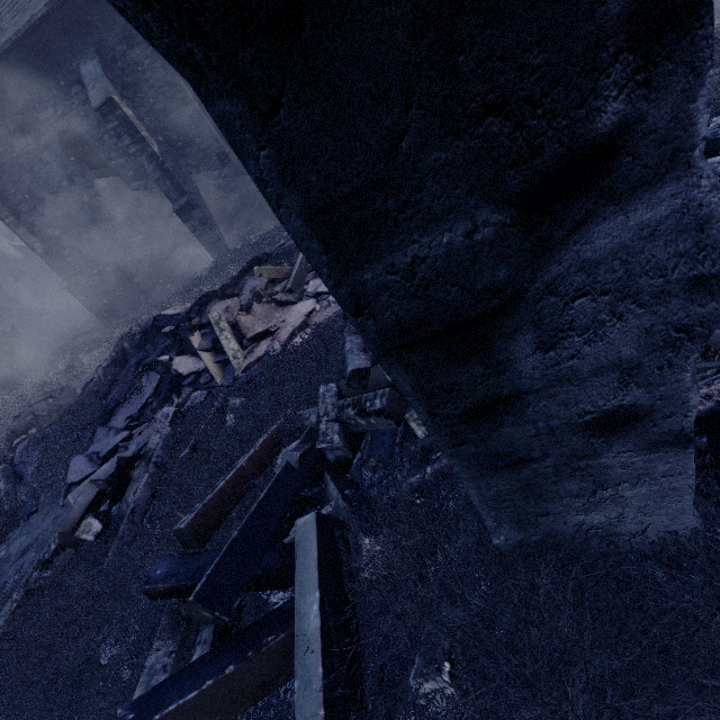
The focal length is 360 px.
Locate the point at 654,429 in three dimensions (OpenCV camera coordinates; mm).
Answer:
(877, 206, 1073)

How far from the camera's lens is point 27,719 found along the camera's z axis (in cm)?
234

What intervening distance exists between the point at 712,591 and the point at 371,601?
139cm

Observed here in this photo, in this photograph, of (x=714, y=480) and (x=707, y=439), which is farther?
(x=707, y=439)

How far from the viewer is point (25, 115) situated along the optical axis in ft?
34.1

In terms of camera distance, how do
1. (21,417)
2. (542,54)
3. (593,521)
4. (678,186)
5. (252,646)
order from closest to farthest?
(542,54) → (678,186) → (593,521) → (252,646) → (21,417)

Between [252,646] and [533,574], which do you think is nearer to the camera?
[533,574]

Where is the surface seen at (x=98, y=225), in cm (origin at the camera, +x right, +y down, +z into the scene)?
(-887, -456, 1221)

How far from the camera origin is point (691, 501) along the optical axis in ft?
4.24

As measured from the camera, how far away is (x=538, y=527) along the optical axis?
1.50m

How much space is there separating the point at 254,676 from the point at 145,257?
14.3 meters

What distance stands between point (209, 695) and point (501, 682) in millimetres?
1270

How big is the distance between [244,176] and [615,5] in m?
13.1

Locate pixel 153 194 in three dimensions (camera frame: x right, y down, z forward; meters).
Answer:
(-6.77, -5.44, 11.81)

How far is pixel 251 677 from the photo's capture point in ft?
5.63

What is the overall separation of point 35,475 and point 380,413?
650cm

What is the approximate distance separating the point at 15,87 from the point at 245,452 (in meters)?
13.9

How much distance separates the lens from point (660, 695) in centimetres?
110

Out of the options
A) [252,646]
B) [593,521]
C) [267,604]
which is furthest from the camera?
[267,604]

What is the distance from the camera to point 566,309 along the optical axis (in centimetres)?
86

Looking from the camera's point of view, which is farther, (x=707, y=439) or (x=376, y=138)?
(x=707, y=439)

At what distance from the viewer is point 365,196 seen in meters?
0.71

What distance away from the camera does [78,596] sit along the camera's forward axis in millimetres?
2844
